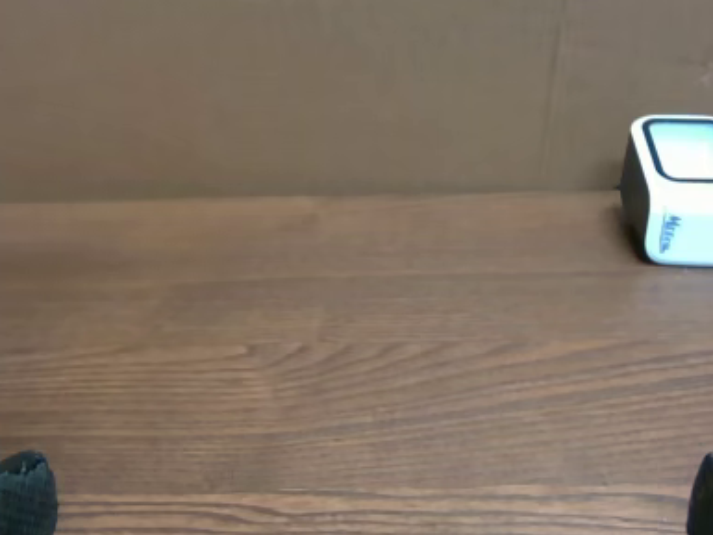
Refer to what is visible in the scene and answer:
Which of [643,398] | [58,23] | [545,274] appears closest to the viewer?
[643,398]

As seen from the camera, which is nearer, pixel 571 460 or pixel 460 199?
pixel 571 460

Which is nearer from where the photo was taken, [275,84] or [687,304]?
[687,304]

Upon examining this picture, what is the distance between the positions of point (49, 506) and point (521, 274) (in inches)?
16.49

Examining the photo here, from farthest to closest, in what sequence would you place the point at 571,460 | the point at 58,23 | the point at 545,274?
the point at 58,23, the point at 545,274, the point at 571,460

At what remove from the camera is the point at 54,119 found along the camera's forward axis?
620mm

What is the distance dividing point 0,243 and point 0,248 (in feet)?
0.047

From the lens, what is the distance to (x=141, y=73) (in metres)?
0.592

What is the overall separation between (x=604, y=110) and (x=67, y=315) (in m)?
0.515

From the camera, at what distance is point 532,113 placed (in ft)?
1.944

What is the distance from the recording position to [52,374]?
0.382m

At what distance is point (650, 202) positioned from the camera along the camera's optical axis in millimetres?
463

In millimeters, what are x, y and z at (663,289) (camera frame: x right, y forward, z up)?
(231, 447, -17)

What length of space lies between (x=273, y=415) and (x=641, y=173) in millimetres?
351

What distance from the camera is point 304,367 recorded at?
0.381 metres

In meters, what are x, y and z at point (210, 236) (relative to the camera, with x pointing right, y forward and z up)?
(-0.133, 0.549, 0.028)

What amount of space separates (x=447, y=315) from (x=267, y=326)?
0.415 feet

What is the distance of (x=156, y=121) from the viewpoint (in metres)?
0.616

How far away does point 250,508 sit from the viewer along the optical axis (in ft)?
0.949

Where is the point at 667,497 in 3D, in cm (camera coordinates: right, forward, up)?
(15.1, 28.6, -11.1)

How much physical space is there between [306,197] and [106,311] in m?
0.245

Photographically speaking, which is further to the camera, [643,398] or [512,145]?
[512,145]

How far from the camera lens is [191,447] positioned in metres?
0.326
